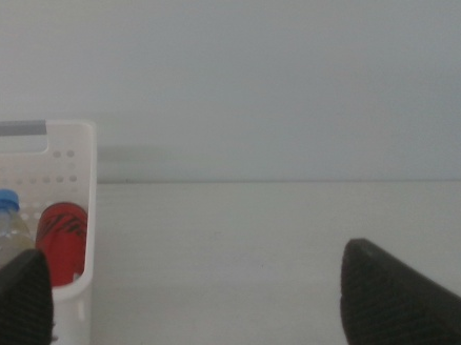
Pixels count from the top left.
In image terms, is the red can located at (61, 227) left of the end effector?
yes
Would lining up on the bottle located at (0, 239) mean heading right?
no
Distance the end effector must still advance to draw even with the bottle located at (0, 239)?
10.3 in
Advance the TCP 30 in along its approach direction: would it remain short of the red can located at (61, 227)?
no
